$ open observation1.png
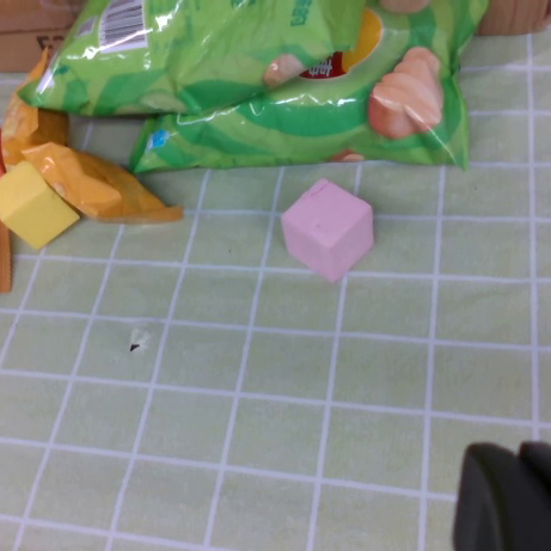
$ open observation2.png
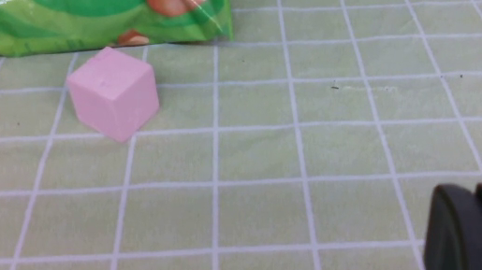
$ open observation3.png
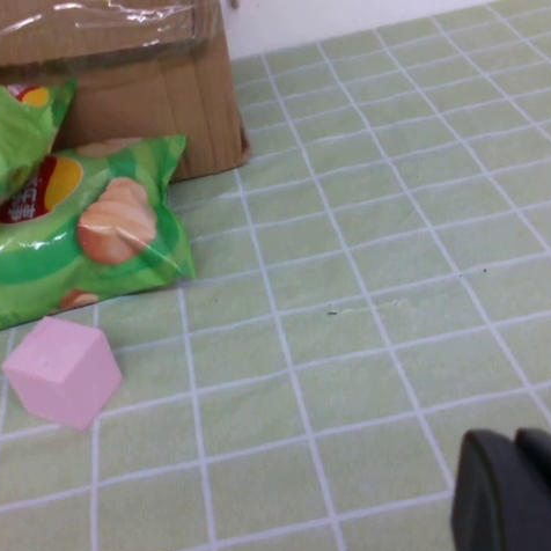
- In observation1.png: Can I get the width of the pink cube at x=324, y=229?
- Somewhere near 1.9 inches.
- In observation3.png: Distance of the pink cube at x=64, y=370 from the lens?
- Maybe 12.3 inches.
